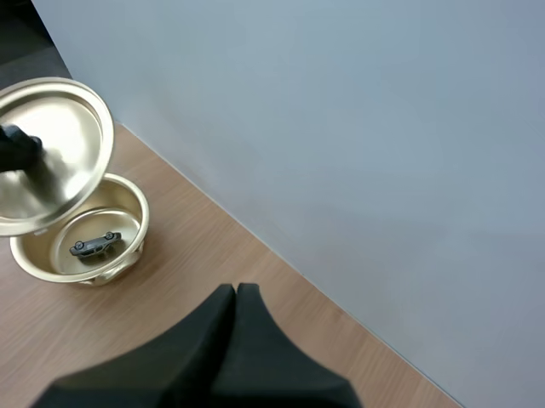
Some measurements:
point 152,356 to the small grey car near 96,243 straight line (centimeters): 45.3
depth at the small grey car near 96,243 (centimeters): 45.5
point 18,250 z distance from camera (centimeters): 39.3
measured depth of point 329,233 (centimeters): 37.1
